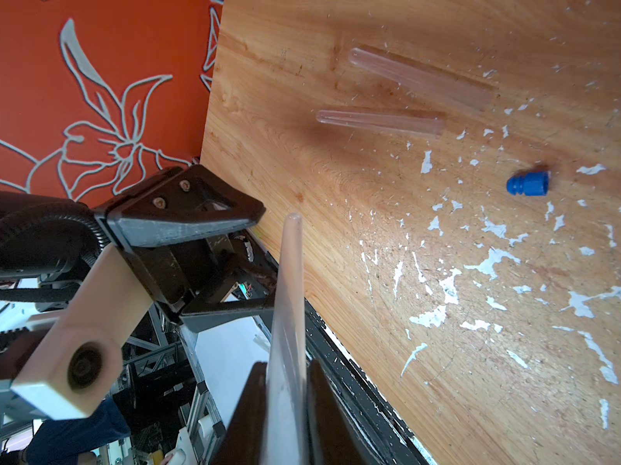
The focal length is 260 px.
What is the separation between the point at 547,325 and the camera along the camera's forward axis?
0.687 ft

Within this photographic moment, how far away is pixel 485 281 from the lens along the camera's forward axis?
23.3cm

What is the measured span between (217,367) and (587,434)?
0.654 metres

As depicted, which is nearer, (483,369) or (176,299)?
(176,299)

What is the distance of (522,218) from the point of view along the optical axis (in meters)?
0.212

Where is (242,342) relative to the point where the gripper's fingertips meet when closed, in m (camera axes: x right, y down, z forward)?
(-0.137, 0.168, 0.446)

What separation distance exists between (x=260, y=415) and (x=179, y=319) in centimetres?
11.8

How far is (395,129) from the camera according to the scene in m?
0.271

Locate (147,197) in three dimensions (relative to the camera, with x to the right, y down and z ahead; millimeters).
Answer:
(-100, -20, 151)

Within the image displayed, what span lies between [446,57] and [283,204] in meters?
0.256

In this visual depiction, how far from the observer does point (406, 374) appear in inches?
11.45

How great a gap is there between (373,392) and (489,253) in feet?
0.668

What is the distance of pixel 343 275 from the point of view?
1.105 feet

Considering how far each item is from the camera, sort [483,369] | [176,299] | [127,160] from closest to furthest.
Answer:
[176,299]
[483,369]
[127,160]

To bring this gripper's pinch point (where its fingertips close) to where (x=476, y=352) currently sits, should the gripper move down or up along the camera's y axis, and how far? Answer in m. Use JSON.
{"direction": "down", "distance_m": 0.048}

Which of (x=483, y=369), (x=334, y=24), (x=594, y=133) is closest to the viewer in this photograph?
(x=594, y=133)

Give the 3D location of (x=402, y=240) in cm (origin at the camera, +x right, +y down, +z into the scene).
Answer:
(9.3, 0.7, 27.9)

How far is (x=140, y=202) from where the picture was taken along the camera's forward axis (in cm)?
14.5

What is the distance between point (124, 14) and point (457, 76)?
54.6 cm

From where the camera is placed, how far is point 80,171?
49.7 cm

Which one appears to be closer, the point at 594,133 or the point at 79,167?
the point at 594,133

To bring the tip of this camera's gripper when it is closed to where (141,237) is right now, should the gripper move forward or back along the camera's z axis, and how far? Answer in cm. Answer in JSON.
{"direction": "forward", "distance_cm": 4.4}

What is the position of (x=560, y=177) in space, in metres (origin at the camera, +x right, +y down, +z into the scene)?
(0.171, -0.035, 0.196)

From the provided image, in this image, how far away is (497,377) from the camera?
0.234 metres

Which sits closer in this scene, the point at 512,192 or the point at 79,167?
the point at 512,192

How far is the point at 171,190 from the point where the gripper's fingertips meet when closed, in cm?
13.3

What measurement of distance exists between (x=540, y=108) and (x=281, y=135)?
0.291 meters
